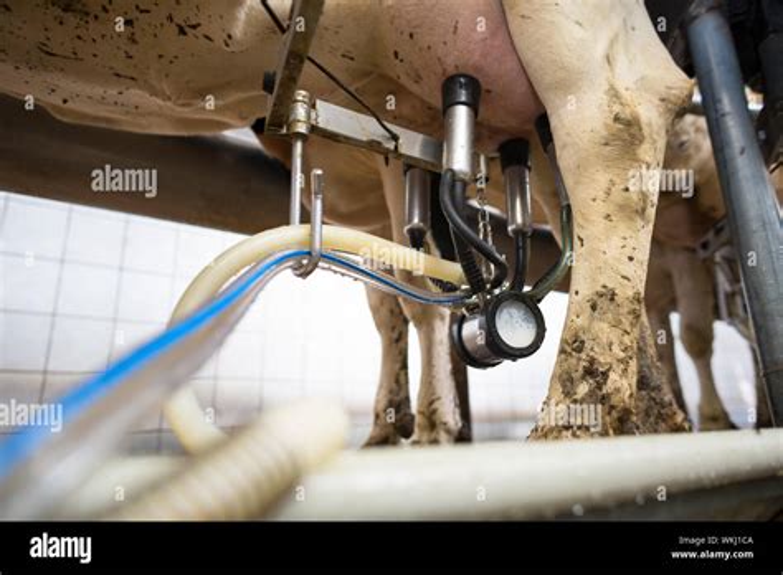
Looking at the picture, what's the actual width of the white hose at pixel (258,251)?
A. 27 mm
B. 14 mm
A
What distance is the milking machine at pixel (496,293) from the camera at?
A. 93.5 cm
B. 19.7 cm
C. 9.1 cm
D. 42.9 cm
A
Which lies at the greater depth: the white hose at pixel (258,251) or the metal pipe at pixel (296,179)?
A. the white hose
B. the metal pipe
B
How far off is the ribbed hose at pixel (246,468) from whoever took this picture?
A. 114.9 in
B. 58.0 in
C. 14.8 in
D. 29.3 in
C
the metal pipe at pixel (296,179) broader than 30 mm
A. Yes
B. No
B
